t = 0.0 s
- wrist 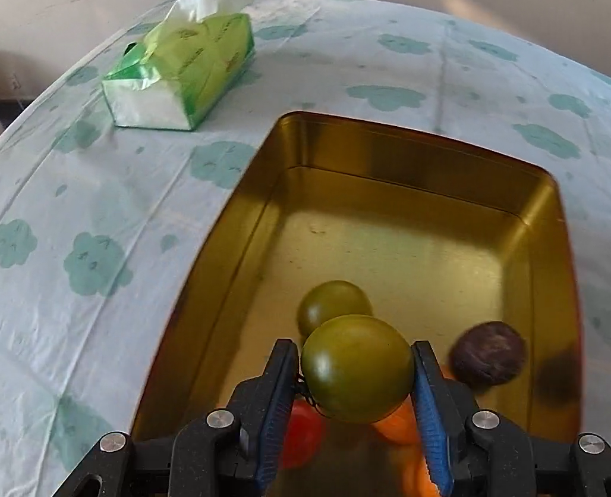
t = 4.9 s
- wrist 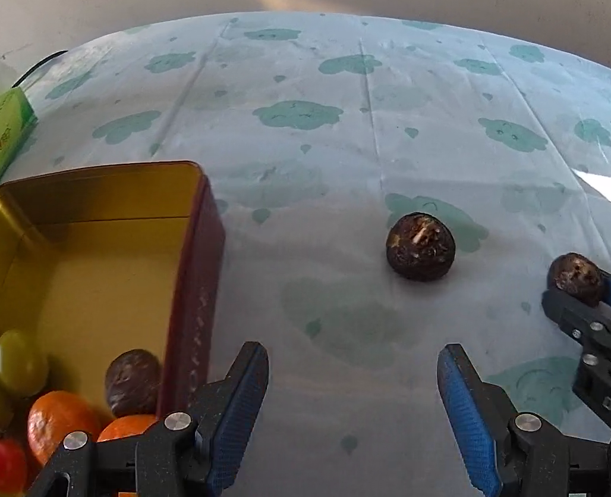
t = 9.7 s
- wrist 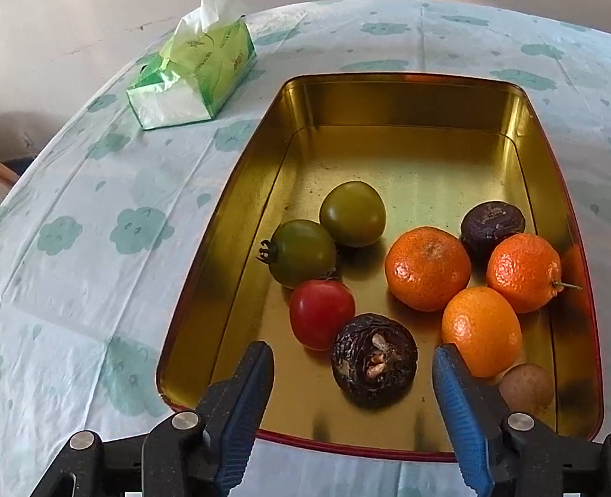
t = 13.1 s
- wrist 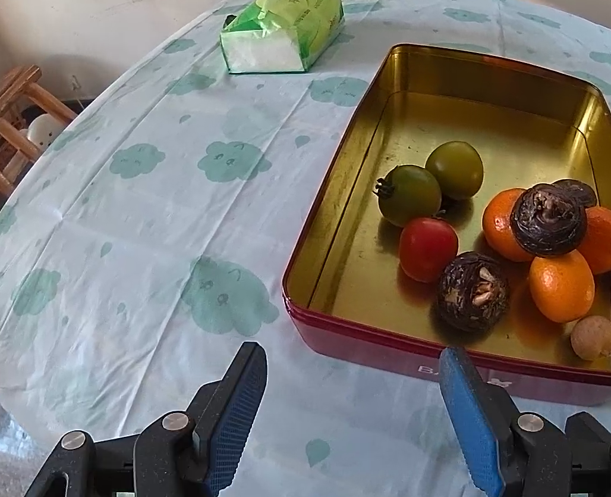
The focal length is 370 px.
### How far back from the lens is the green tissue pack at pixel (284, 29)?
~307mm.

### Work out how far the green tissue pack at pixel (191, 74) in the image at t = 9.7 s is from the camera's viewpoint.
~304mm.

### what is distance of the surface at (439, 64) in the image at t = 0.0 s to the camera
~341mm.

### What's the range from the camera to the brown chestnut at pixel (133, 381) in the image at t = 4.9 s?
~142mm.

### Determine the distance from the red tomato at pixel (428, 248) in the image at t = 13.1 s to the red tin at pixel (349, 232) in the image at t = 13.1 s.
~56mm.

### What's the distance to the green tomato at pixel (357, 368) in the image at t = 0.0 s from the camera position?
~97mm.

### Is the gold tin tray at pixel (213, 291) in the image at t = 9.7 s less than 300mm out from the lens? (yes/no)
Yes.

